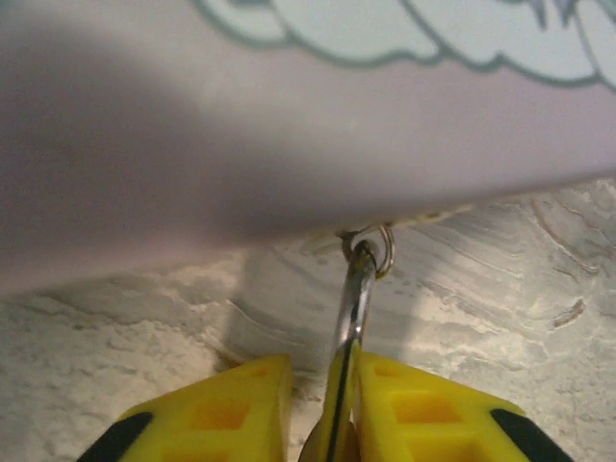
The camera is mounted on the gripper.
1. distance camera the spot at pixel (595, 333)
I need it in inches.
6.3
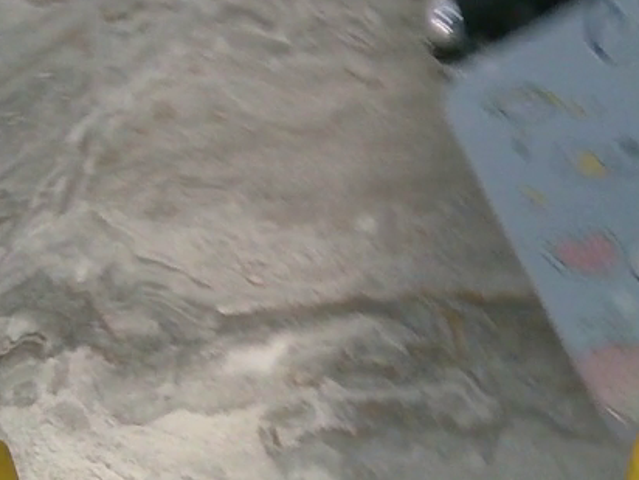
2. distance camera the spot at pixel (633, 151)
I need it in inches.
6.9
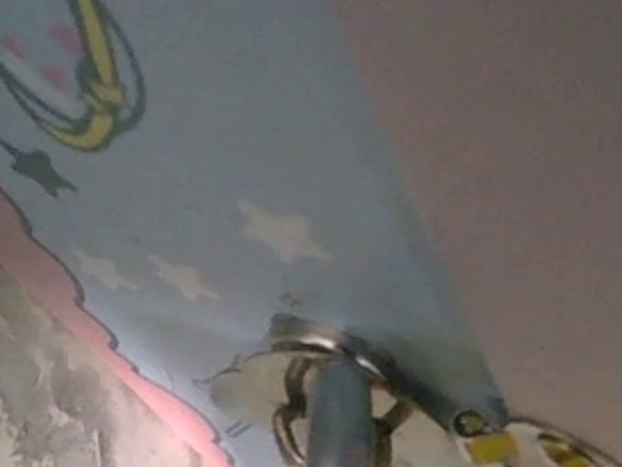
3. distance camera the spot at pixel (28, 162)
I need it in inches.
2.7
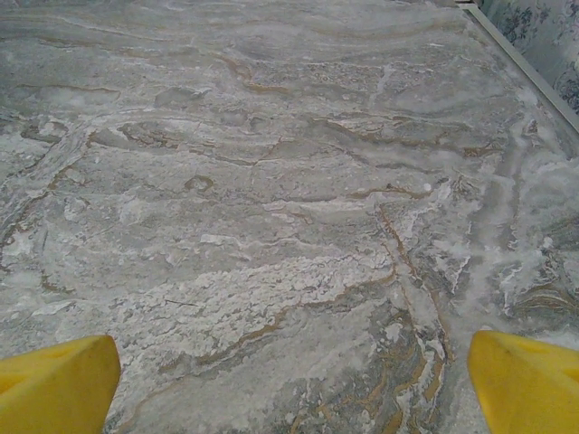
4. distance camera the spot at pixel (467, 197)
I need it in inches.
7.5
